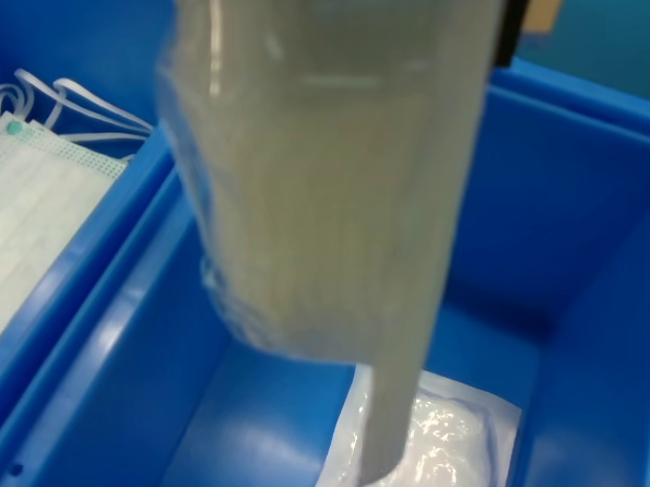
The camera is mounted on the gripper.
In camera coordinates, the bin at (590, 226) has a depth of 25.3cm.
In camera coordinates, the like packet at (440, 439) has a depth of 24.6cm.
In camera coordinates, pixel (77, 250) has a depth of 16.8cm.
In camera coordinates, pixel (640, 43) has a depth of 36.4cm.
